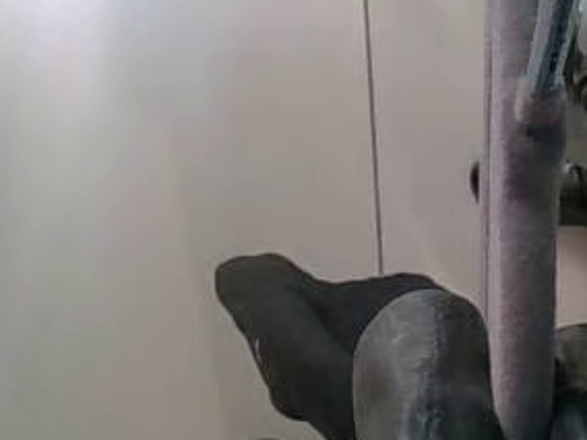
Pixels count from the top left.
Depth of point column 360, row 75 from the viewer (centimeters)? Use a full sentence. Relative to the camera, point column 360, row 75 sits at a depth of 79.3 cm.
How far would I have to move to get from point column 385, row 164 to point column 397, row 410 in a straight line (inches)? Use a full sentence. The straight-line distance between point column 385, row 164 and point column 397, row 410 is 28.0 in.
